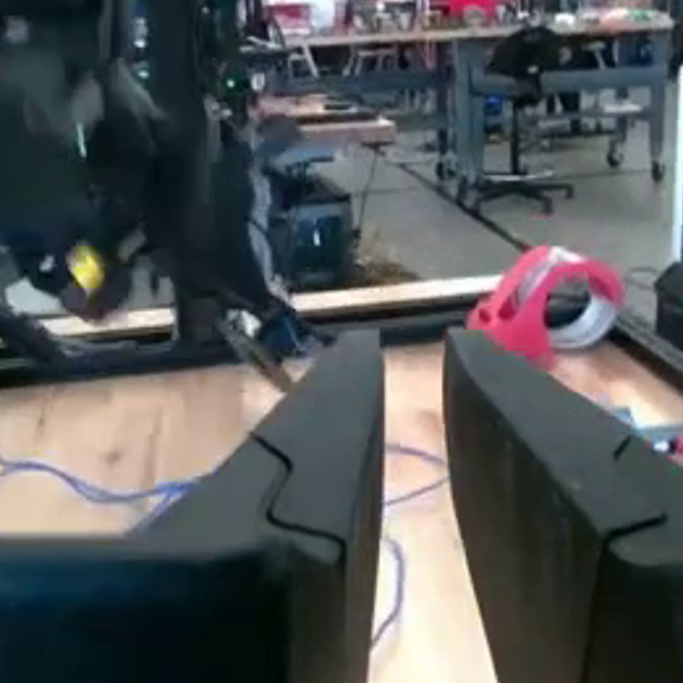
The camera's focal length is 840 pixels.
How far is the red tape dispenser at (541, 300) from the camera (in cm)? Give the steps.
True size ≈ 10.6 cm
Opposite edges: (501, 280), (604, 331)
Size in the image = sqrt((604 - 501)^2 + (331 - 280)^2) = 115 px
Distance from the camera = focal length * true size / size in the image = 840 * 10.6 / 115 = 77.4 cm
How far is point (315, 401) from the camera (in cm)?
8.2
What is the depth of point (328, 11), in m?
5.651
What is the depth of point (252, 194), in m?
0.563
